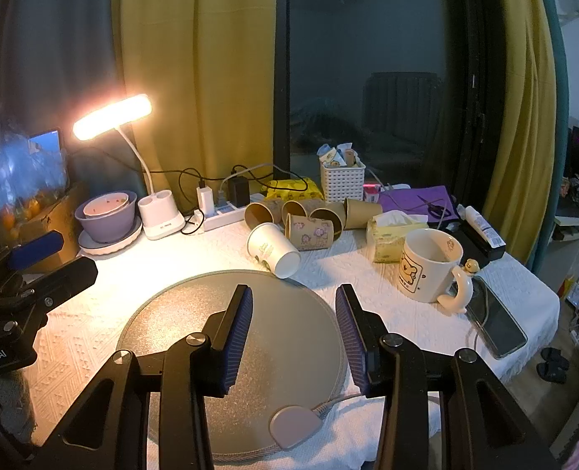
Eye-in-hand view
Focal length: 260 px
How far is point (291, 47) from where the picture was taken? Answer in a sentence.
The z-distance from the camera to point (291, 47) is 0.579 m.
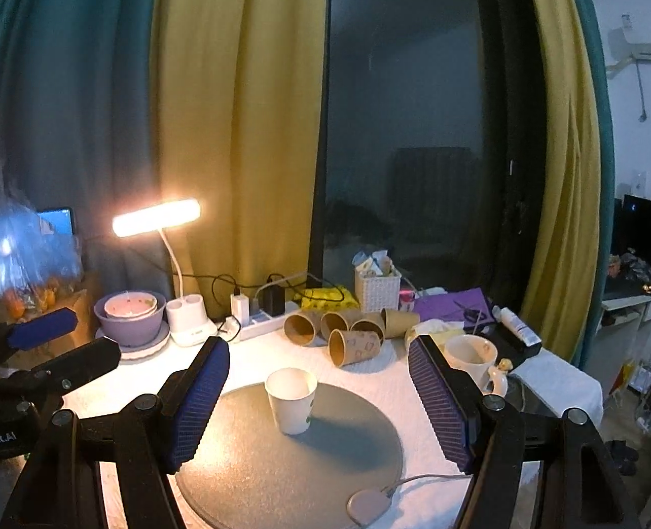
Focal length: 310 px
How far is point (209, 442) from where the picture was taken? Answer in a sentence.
The z-distance from the camera to point (209, 442) is 0.366 m.
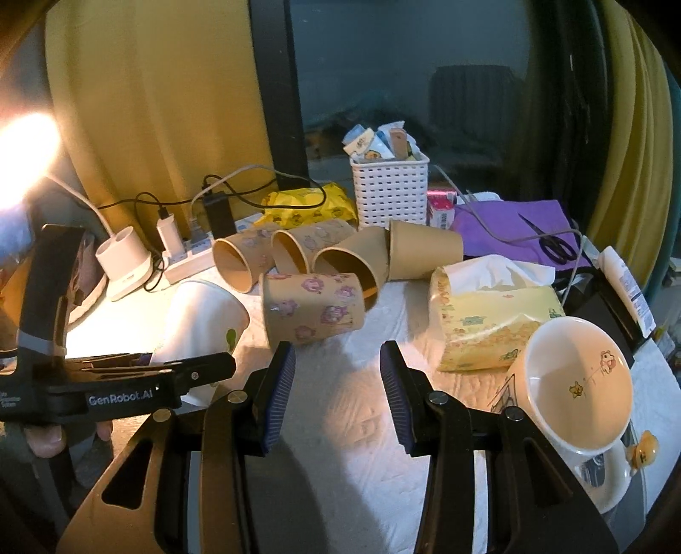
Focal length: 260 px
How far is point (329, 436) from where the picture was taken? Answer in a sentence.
The z-distance from the camera to point (329, 436) is 0.169 m.
